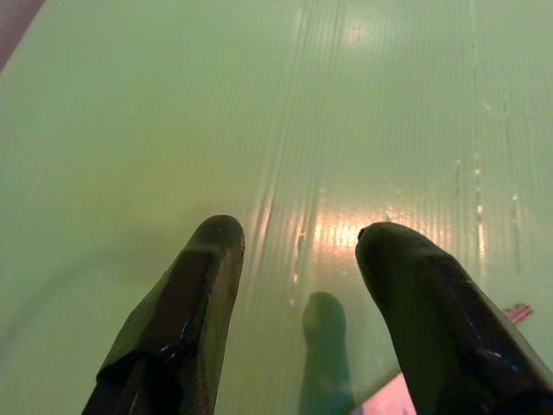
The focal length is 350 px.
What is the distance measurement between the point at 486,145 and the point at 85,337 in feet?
0.610

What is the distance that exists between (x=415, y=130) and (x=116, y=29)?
167 mm

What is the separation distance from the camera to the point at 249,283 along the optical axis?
0.134m

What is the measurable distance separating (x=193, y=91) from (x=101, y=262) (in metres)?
0.091

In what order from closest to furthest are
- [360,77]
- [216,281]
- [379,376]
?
[216,281] < [379,376] < [360,77]

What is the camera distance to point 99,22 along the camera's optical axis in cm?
19.4

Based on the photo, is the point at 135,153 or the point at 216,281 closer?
the point at 216,281

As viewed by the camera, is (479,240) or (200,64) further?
(200,64)

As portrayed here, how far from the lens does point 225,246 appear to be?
8.5 centimetres

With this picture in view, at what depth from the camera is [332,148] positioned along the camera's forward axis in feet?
0.525

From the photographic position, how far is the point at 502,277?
0.136 meters

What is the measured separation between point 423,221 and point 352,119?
0.058 m

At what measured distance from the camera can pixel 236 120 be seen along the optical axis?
16.7 cm

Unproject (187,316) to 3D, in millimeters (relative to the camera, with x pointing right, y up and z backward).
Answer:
(-16, -19, -61)

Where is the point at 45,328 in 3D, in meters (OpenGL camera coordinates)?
(-0.086, -0.045, -0.129)

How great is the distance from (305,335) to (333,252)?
0.034 metres

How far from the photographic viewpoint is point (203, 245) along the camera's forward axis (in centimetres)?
8.2

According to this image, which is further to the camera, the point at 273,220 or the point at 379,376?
the point at 273,220

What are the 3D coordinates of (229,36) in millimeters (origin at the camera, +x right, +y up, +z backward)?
(-26, 92, -189)

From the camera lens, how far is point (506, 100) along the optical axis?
0.173 m

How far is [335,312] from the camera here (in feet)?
0.424

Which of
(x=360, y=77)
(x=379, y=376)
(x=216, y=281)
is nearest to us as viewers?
(x=216, y=281)

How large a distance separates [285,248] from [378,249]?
0.052 metres
